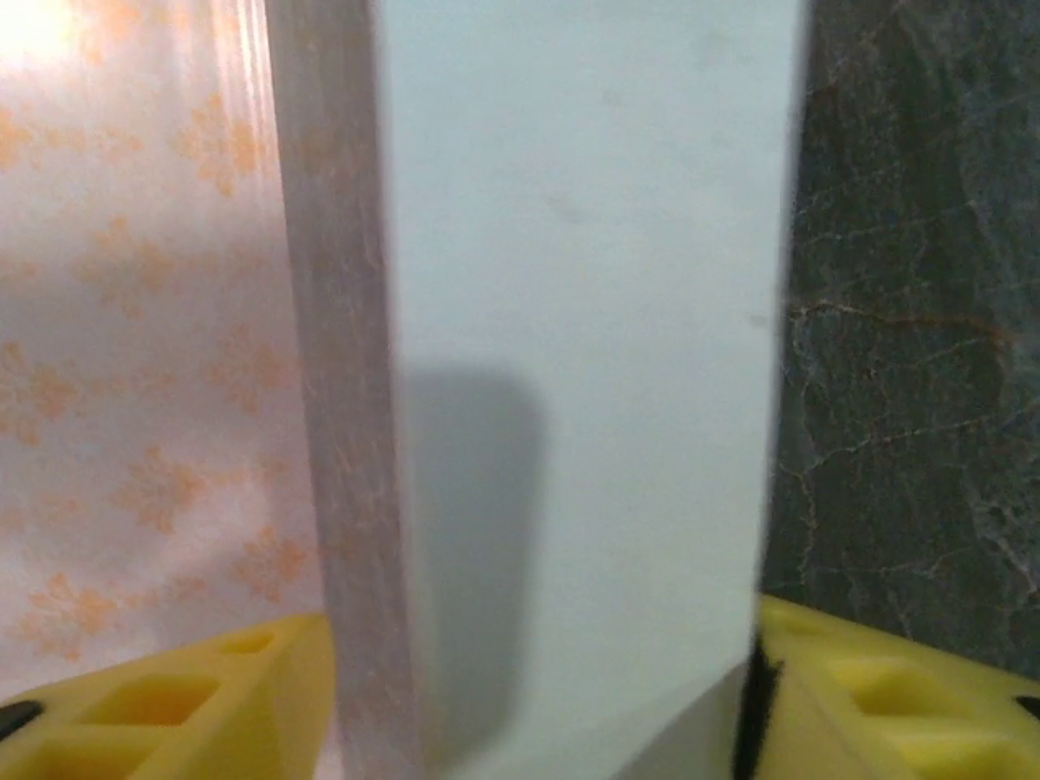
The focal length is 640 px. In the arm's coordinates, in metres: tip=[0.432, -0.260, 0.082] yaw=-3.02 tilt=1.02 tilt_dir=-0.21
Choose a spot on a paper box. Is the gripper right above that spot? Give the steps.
Paper box: pixel (584, 327)
Spot straight below the gripper: (797, 527)
Gap right in the image: about 0.023 m, after correcting for the viewing angle (in raw pixels, the point is left of the landing spot)
Gap up in the image: about 0.046 m
Image right, in the arm's axes = (cos(yaw), sin(yaw)) = (cos(-3.02), sin(-3.02)) = (-0.993, -0.121)
Image up, in the arm's axes = (-sin(yaw), cos(yaw)) = (0.121, -0.993)
Move = gap right * image right + gap up * image up = 0.023 * (-0.993, -0.121) + 0.046 * (0.121, -0.993) = (-0.017, -0.048) m
New position = tip + move = (0.432, -0.260) + (-0.017, -0.048) = (0.415, -0.308) m
Length of the move = sqrt((-0.017)^2 + (-0.048)^2) = 0.051 m
Lined up (within 0.02 m)? 0.051 >= 0.02, so no
